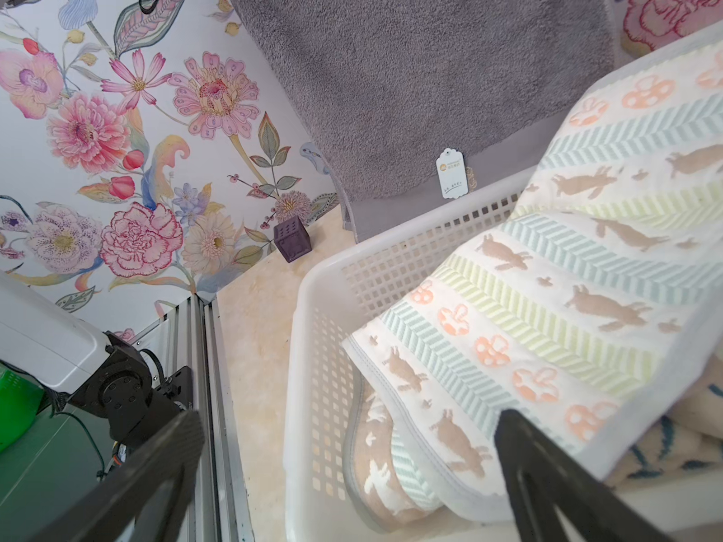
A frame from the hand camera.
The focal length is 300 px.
Who's farther from the camera here, the spot at <650, 186> or the spot at <66, 241>? -> The spot at <66, 241>.
Find the distance between the spot at <66, 241> and the spot at <312, 440>. -> 0.610 m.
Please tell me the depth of the spot at <228, 409> as seen from the camera. -> 0.411 m.
